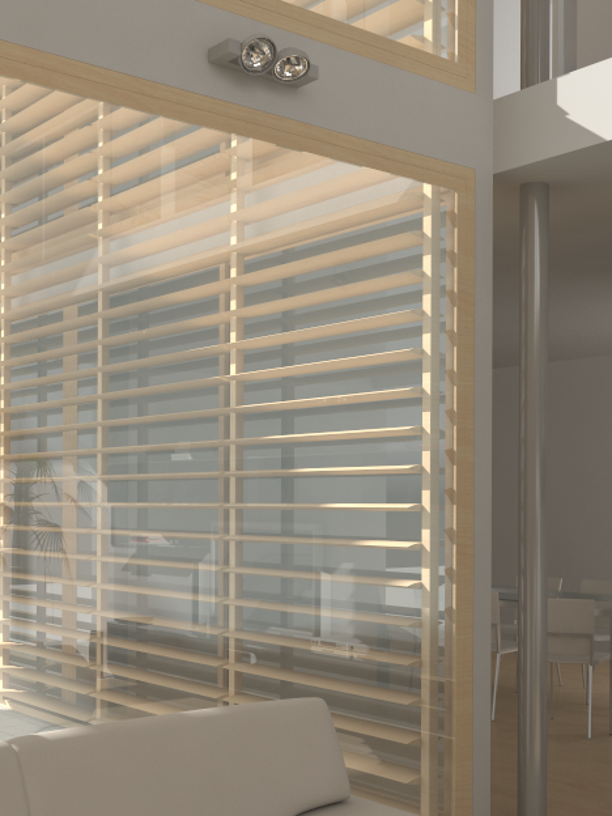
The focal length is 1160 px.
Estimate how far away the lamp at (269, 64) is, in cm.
384.8
